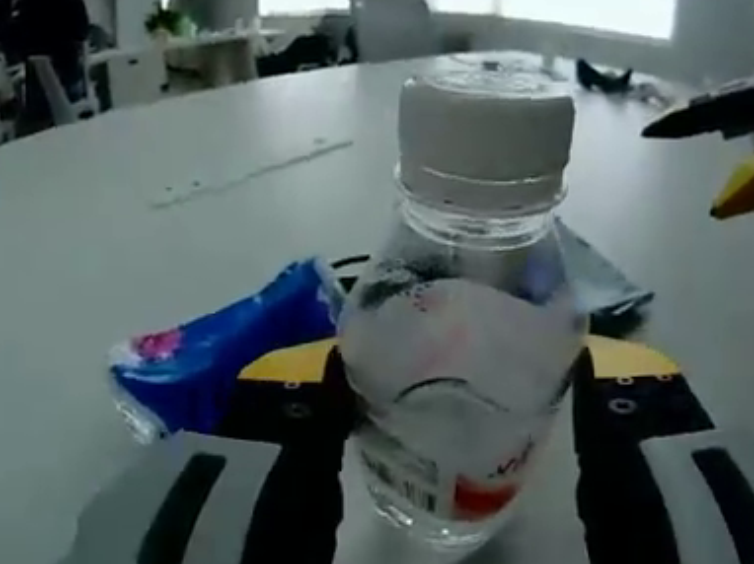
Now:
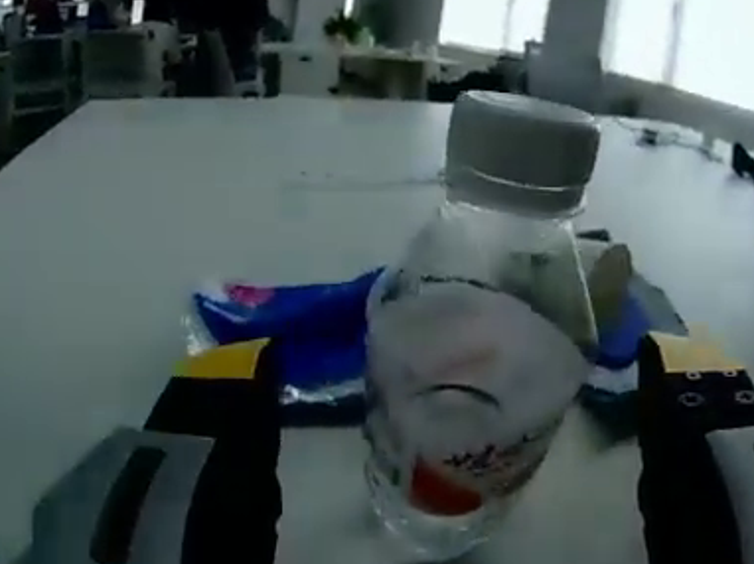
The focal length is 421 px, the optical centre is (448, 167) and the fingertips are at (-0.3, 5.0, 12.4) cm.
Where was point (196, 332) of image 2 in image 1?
[128, 408]
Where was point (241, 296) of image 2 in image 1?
[152, 348]
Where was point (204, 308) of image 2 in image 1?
[125, 379]
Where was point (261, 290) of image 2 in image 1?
[170, 334]
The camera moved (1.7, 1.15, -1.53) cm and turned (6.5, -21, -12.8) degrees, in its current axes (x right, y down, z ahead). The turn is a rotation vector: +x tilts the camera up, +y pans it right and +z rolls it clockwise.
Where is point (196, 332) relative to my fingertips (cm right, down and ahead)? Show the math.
Match in image 1: (128, 408)
Lens distortion: too large to triangulate
Depth by eye ≈ 18.6 cm
Right of the camera ≈ -13.7 cm
Down from the camera ≈ 9.0 cm
Offset = (right, down, depth) - fingertips = (-13.7, 9.0, 18.6) - (-0.3, 5.0, 12.4) = (-13.4, 4.0, 6.2) cm
Would the fingertips close on that exact spot? no
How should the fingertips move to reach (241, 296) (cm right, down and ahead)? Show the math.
Match in image 1: (152, 348)
Lens distortion: too large to triangulate
Depth by eye ≈ 24.2 cm
Right of the camera ≈ -13.5 cm
Down from the camera ≈ 8.5 cm
Offset = (right, down, depth) - fingertips = (-13.5, 8.5, 24.2) - (-0.3, 5.0, 12.4) = (-13.2, 3.5, 11.8) cm
Would the fingertips close on that exact spot? no
